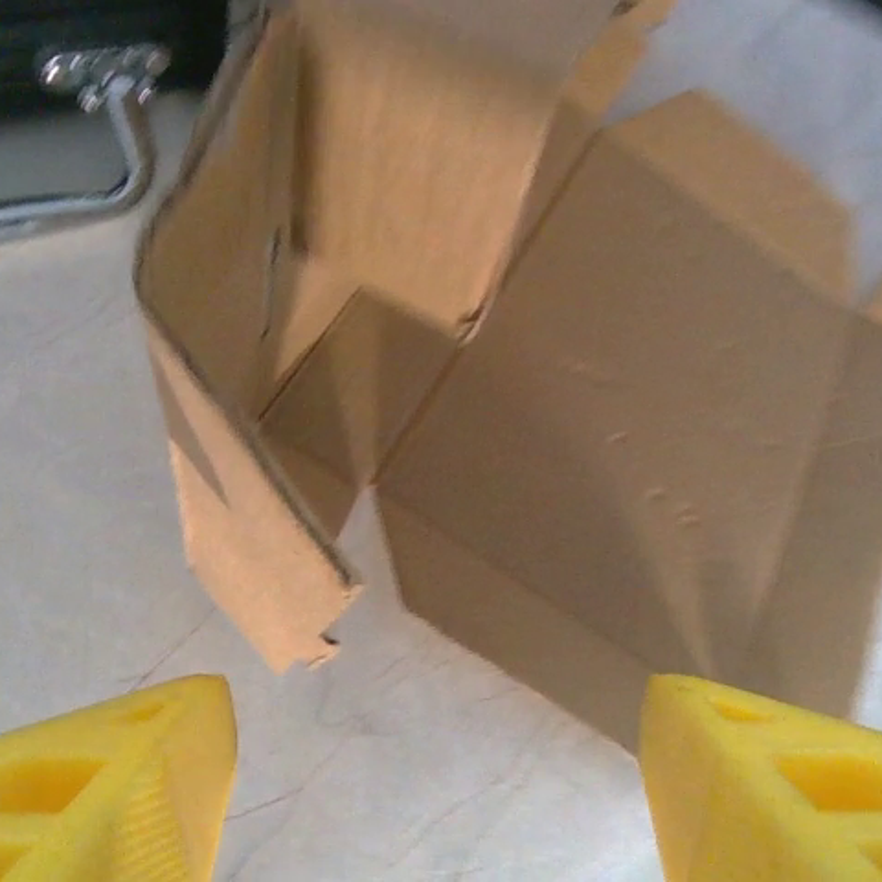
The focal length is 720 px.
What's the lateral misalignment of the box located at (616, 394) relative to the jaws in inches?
right 2.7
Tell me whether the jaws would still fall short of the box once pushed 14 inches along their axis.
Nope
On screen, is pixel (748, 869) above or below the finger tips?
Below
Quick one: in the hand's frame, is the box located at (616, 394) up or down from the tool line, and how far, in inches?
down 1.1
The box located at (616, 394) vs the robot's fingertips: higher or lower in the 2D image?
Higher
